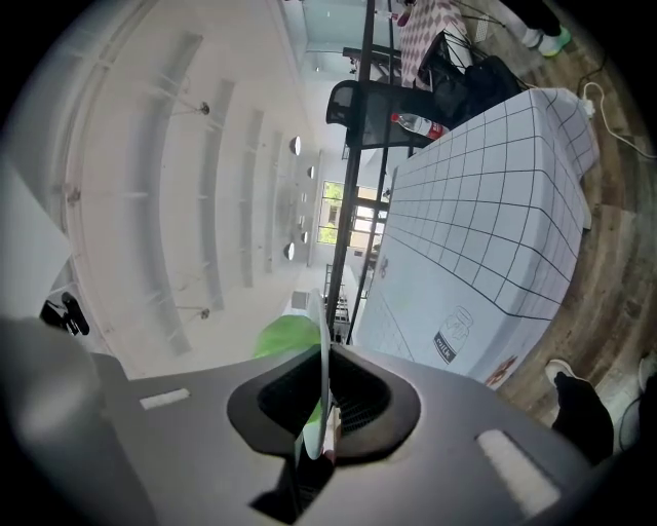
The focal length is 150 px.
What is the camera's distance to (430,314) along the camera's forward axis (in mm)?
397

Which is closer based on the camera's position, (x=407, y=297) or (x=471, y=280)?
(x=471, y=280)

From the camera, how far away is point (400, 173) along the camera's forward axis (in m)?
0.70

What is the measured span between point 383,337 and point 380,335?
0.04m

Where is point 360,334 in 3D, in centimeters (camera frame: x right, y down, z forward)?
(21.9, 48.1, 102.9)

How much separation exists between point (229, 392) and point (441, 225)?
0.53 metres

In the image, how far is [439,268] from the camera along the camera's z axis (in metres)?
0.39

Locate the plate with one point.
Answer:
(318,308)

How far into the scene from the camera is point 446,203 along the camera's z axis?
37.3cm

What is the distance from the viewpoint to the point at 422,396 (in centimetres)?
4.6

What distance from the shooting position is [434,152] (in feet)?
1.34

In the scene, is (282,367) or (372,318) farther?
(372,318)

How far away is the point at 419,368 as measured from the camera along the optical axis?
0.210 ft

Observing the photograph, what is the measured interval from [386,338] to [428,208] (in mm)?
568

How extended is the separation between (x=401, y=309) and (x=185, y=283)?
3424 mm

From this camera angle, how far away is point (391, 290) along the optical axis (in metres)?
0.69

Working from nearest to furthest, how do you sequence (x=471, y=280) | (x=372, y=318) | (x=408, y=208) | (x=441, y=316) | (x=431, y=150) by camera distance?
1. (x=471, y=280)
2. (x=441, y=316)
3. (x=431, y=150)
4. (x=408, y=208)
5. (x=372, y=318)

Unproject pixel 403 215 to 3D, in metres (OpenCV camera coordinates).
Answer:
(0.337, -0.230, 0.646)
